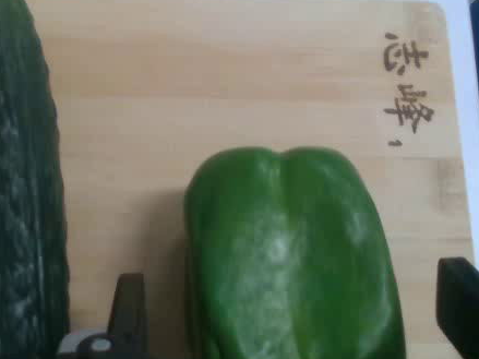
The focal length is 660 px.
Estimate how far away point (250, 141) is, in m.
0.262
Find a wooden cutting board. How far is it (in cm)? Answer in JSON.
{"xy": [165, 80], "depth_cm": 26.4}
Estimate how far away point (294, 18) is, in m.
0.276
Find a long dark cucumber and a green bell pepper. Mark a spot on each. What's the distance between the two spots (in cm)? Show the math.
Long dark cucumber: pixel (8, 259), depth ≈ 20.3 cm
Green bell pepper: pixel (294, 300), depth ≈ 19.3 cm
Offset in the image plane ≈ 8.7 cm
Depth offset = 20.3 - 19.3 = 1.0 cm
Distance = √(offset in the image plane² + depth offset²) = √(8.7² + 1.0²) = 8.8 cm
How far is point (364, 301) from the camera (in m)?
0.194
